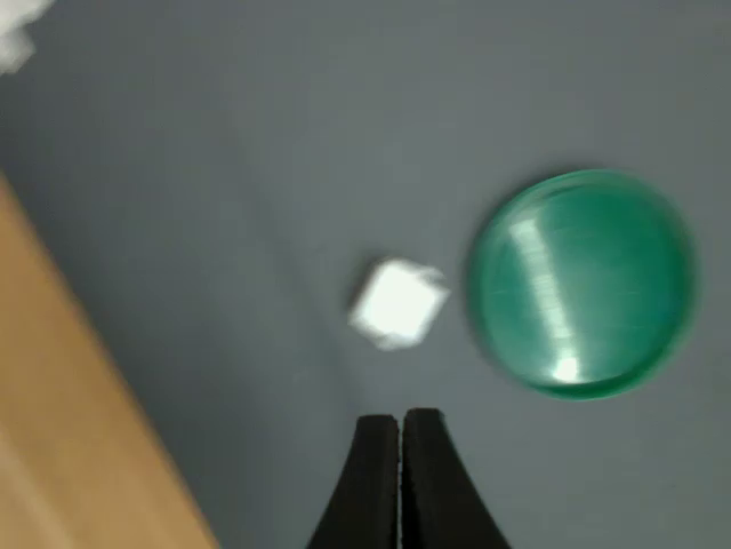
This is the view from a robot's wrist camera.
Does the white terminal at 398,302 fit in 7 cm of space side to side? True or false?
True

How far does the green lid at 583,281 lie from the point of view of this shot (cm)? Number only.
25.6

